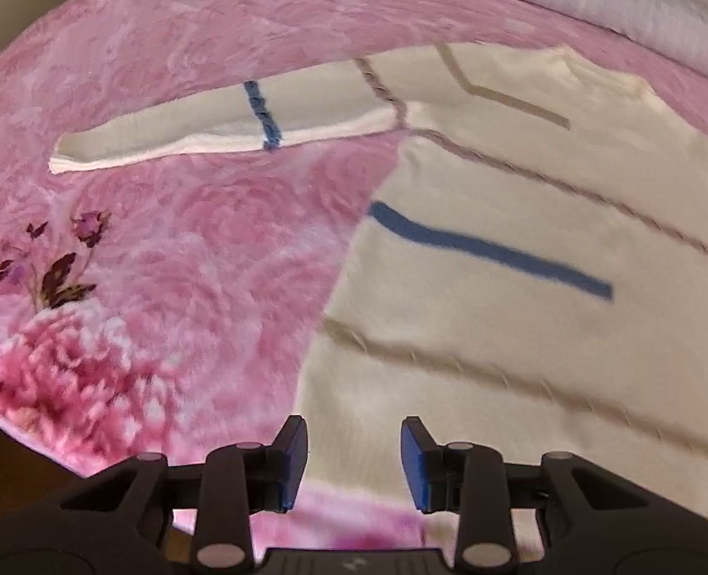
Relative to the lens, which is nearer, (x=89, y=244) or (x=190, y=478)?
(x=190, y=478)

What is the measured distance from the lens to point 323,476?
0.964 ft

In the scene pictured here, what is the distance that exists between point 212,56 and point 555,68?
472 mm

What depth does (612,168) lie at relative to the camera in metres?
0.453

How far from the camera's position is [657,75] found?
573 millimetres

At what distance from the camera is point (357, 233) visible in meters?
0.392

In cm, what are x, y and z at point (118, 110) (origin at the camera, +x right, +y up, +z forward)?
(-29.5, 23.0, 49.4)

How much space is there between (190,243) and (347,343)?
0.170 m

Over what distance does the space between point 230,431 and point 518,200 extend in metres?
0.329

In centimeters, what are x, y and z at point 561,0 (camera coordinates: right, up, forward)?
(34.8, 49.4, 60.4)

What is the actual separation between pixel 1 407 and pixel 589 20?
0.969 m

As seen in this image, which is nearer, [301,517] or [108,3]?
[301,517]

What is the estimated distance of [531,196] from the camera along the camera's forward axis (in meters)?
0.423

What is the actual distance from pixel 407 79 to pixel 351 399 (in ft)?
1.297

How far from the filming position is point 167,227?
0.400 metres

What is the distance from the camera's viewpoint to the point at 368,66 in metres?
0.533

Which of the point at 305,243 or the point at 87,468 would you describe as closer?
the point at 87,468

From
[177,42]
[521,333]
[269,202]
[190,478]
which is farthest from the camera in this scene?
[177,42]

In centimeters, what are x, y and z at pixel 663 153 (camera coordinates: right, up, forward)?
(40.5, 18.4, 48.3)

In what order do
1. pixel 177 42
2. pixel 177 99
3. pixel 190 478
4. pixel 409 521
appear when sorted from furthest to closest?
pixel 177 42
pixel 177 99
pixel 409 521
pixel 190 478

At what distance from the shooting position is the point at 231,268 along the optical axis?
1.237 ft

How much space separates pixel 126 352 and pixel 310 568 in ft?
1.081

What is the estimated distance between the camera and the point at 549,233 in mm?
400
